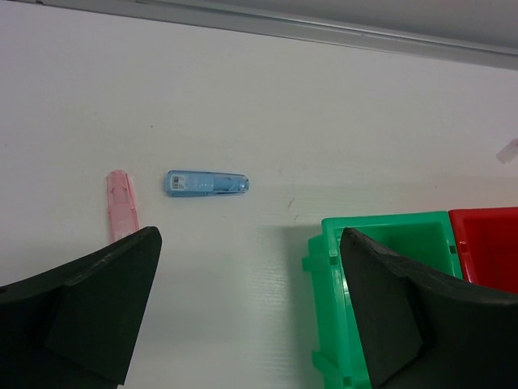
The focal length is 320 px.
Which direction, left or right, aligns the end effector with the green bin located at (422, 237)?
Right, judging by the image.
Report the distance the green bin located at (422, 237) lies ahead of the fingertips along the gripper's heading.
0.079 m.
